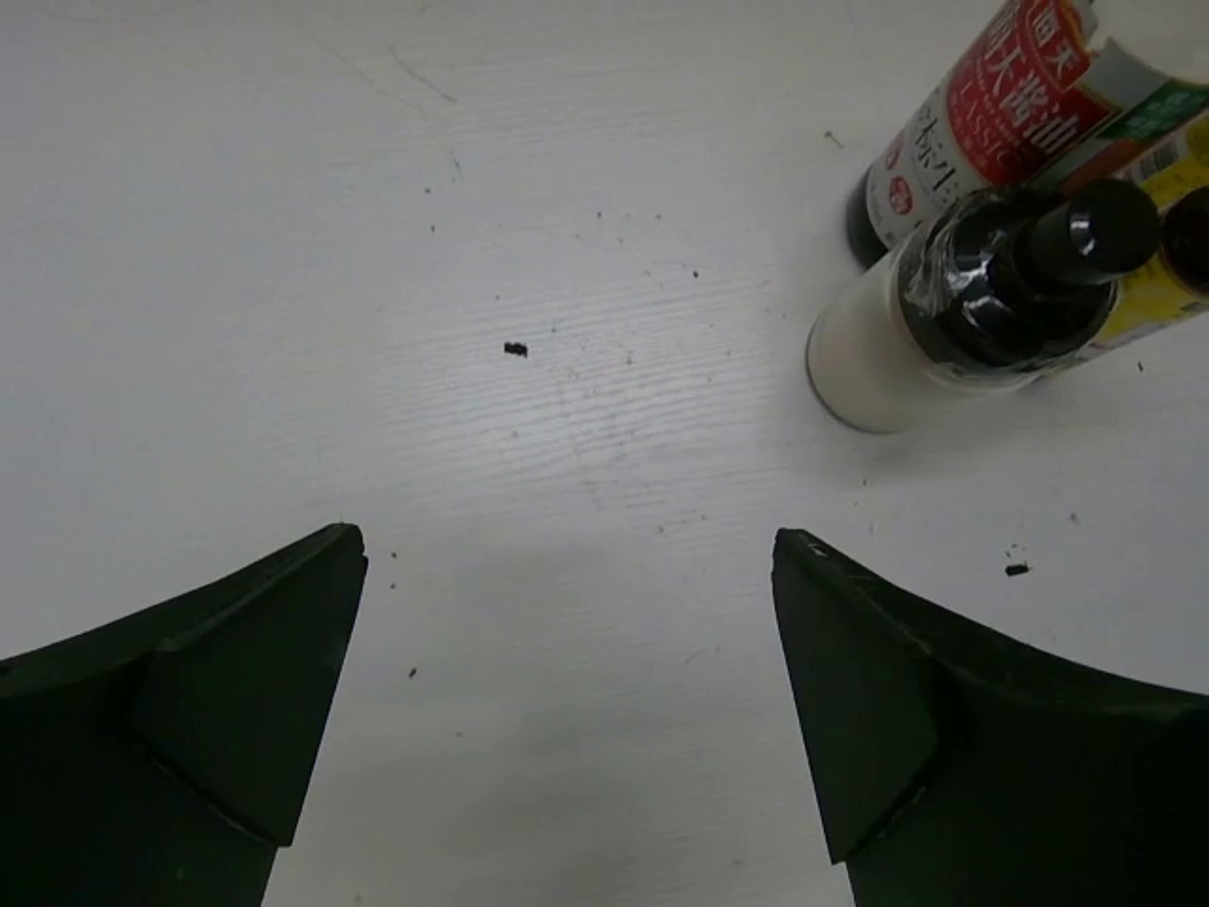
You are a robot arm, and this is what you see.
Quick one: is the jar @ <964, 312> under 1 inch wide? Return JSON.
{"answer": false}
Range to the jar @ <964, 312> (inches)? Return JSON.
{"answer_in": 8.4}
